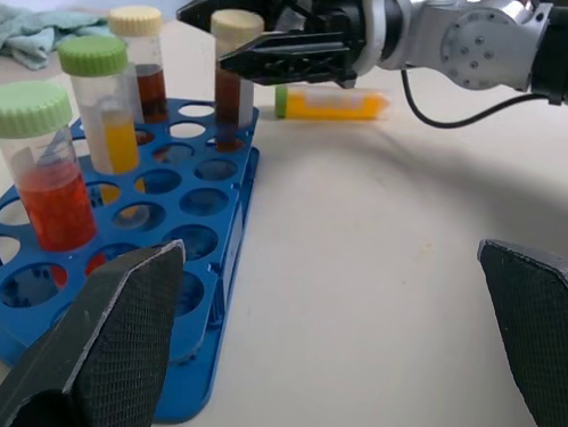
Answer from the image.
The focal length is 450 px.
Give me the range from the camera to the surface at (384, 5). Report lengths in cm. Leave out the unit.
30
Tell me how far into the scene the surface at (273, 314) sits, measured from the camera. Report lengths in cm. Leave out the unit.
24
Does the surface at (290, 374) sit beyond the 9 cm mark from the camera?
yes
Could you estimate how far the surface at (208, 164) is from the camera? Report lengths in cm. Leave out the unit.
29
